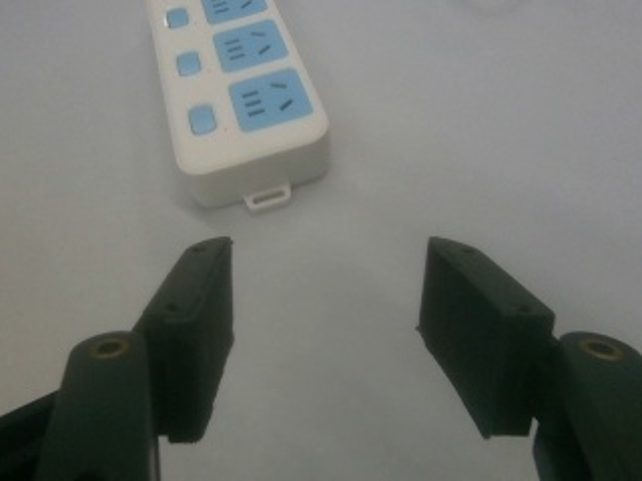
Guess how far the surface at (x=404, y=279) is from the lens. Close to 190 mm.
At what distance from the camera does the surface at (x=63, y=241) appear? It's roughly 206 mm from the lens.
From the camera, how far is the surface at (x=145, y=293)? 190 mm from the camera.
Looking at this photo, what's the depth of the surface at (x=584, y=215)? 203 mm.
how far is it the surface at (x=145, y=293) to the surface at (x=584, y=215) Best guess: 199 mm.
